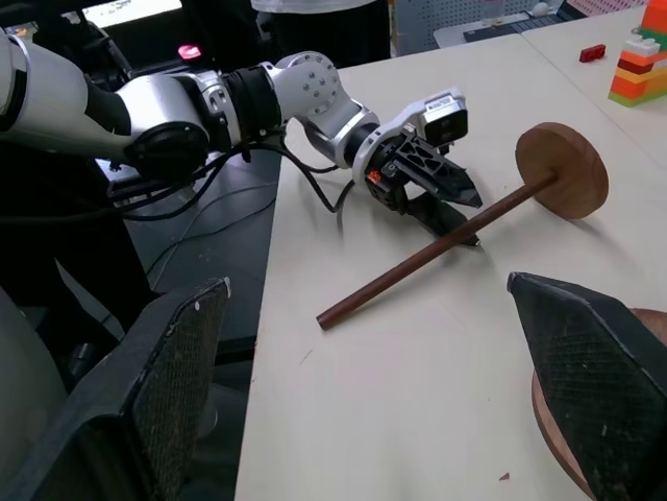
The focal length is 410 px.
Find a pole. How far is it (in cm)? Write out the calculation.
Position in the image: (438, 245)
Opposite edges: (320, 324), (553, 174)
Span in the image = √((553 - 320)² + (324 - 174)²) = 277 px
Actual span ≈ 22.5 cm
Distance = focal length × actual span / span in the image = 410 × 22.5 / 277 = 33.3 cm
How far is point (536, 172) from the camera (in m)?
0.351
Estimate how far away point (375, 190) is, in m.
0.360
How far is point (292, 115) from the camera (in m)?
0.366
